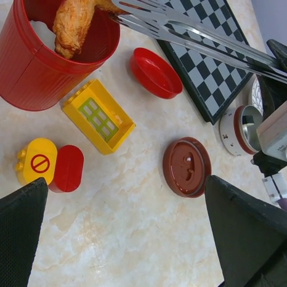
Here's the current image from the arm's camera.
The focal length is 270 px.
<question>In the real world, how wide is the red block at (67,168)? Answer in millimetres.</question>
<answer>35 millimetres</answer>
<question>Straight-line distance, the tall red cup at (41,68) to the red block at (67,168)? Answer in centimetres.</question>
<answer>13.9 centimetres</answer>
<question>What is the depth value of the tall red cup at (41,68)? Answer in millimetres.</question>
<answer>258 millimetres</answer>
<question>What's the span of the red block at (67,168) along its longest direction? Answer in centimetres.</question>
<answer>6.3 centimetres</answer>
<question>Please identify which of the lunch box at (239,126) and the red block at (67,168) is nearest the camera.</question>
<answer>the red block</answer>
